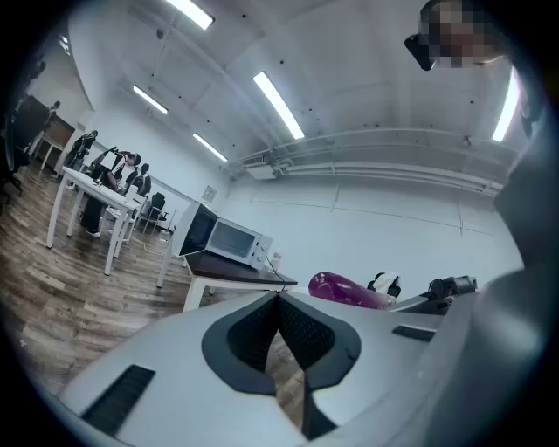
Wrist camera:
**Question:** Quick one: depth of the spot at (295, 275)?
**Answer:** About 240 cm from the camera.

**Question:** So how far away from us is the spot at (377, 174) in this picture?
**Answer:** 196 cm or so.

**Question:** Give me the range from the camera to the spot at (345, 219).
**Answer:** 235 cm.

